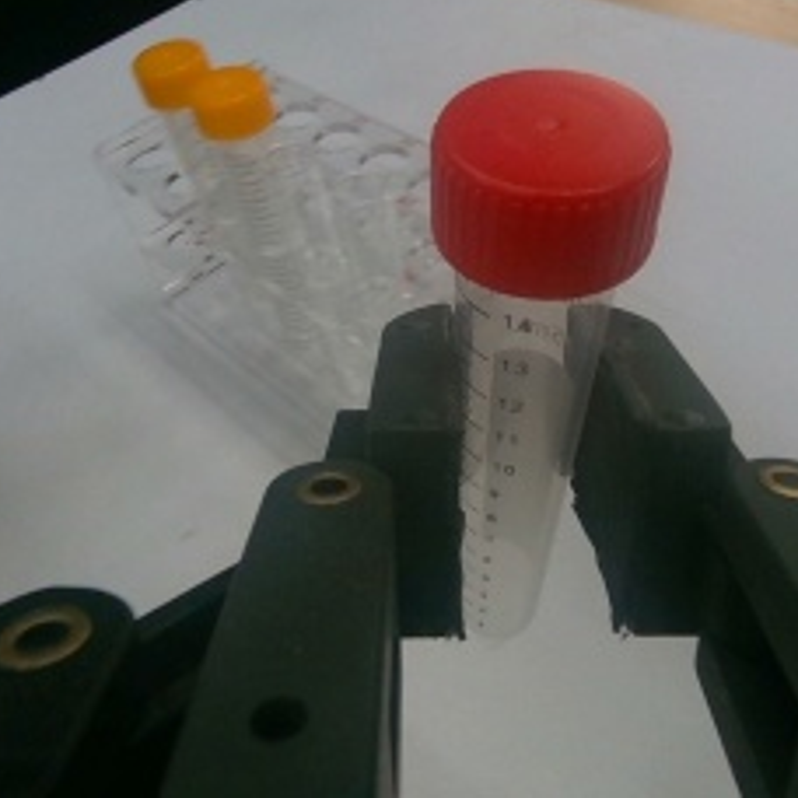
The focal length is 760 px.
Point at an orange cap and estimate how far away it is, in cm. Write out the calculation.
Location: (169, 64)
Endpoints: (140, 88), (204, 60)
Span in the image = √((204 − 140)² + (88 − 60)²) = 70 px
Real span ≈ 2.0 cm
Depth = focal length × real span ÷ span in the image = 760 × 2.0 ÷ 70 = 21.7 cm
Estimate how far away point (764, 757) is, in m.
0.068
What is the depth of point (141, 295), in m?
0.329
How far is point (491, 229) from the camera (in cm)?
6.5
